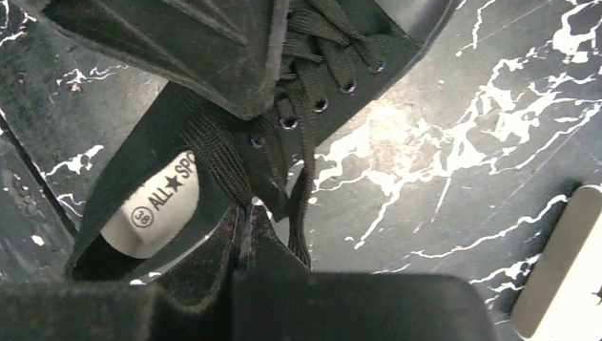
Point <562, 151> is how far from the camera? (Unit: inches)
About 10.4 inches

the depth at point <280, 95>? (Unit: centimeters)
About 18.9 centimeters

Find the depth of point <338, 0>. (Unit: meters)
About 0.193 meters

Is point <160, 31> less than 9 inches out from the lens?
Yes

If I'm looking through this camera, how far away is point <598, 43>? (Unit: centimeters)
About 24.7 centimeters

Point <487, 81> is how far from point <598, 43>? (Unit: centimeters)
About 6.4 centimeters

